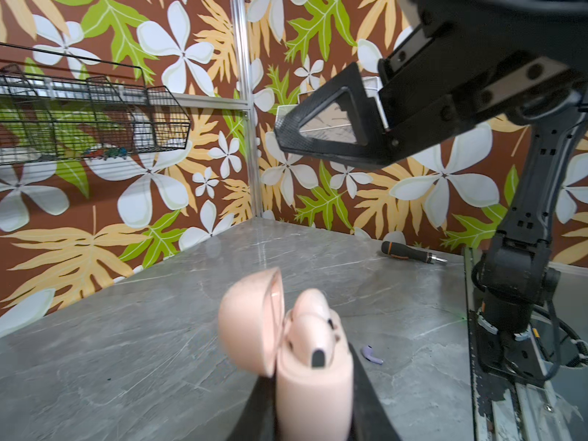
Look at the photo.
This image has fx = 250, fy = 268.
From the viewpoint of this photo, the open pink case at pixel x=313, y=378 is 5.8cm away.
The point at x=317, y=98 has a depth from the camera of 15.2cm.
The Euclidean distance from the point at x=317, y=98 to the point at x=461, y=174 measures 61.6cm.
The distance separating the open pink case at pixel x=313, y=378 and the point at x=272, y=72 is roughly 91.7cm.
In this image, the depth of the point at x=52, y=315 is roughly 50.8cm.
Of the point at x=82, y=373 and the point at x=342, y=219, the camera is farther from the point at x=342, y=219.
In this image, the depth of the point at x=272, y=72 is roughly 82.6cm.
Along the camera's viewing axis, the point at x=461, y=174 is 60.5cm out.
